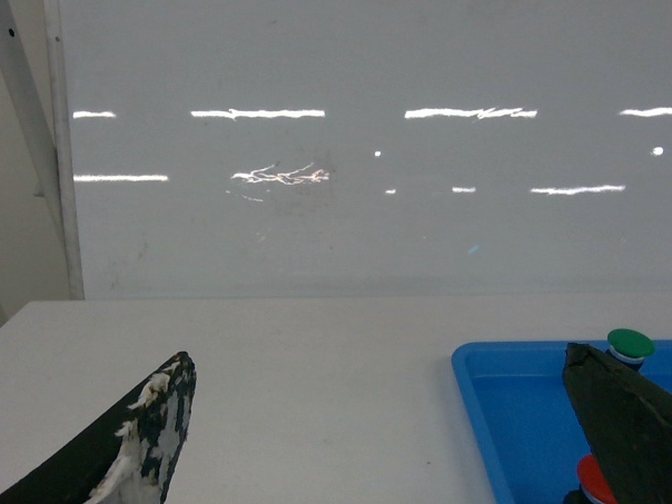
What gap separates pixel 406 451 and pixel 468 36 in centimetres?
50.2

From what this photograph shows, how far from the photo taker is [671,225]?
0.632 metres

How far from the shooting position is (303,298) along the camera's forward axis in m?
0.623

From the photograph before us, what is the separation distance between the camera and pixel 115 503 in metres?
0.067

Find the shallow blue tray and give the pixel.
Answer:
[480, 387]

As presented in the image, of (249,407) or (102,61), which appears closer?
(249,407)

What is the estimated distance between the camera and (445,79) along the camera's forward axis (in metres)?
0.588

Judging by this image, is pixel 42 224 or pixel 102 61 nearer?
pixel 102 61

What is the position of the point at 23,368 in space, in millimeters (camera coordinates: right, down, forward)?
(-348, 131, 504)

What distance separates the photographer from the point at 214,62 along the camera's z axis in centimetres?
58.0

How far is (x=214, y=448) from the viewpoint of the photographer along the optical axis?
1.319ft

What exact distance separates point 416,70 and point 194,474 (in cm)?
52.2

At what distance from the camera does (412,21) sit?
57.3cm

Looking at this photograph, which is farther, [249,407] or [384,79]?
[384,79]

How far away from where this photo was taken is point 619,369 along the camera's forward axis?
84 mm

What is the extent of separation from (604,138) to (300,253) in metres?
0.444

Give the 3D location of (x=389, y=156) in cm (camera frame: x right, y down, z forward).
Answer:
(7.3, -12.8, 60.7)

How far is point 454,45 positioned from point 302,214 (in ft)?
0.967
